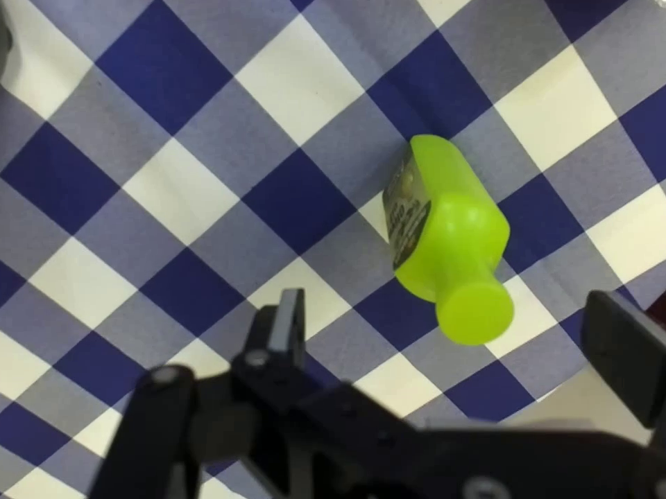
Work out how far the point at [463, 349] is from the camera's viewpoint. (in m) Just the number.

0.307

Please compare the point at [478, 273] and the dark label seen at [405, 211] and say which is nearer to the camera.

point at [478, 273]

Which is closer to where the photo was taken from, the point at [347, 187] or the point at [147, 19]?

point at [147, 19]

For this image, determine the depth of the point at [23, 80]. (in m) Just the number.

0.235

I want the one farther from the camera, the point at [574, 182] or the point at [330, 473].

point at [574, 182]

